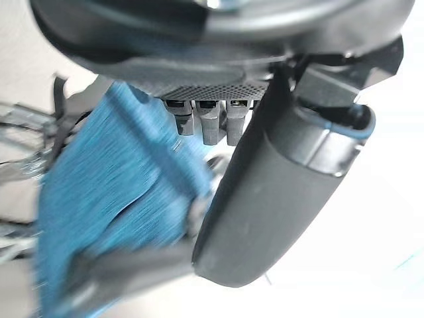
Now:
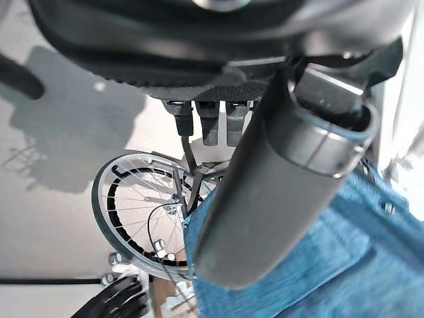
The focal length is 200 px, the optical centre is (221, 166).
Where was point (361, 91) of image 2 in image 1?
on the gripper
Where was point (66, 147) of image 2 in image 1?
out of view
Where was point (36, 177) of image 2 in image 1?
out of view
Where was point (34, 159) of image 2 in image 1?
out of view
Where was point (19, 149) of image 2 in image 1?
out of view
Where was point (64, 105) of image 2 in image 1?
out of view
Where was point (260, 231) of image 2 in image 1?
on the gripper
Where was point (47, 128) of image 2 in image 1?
out of view
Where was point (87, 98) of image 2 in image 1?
out of view
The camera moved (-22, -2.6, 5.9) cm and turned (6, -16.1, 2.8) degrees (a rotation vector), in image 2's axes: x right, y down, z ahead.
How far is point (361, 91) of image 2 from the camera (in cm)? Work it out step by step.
Match in image 1: it moves with the camera, so can't triangulate
Estimated depth ≈ 5.0 cm
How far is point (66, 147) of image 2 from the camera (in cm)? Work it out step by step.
Match in image 1: out of view, so can't triangulate
Estimated depth ≈ 65.6 cm
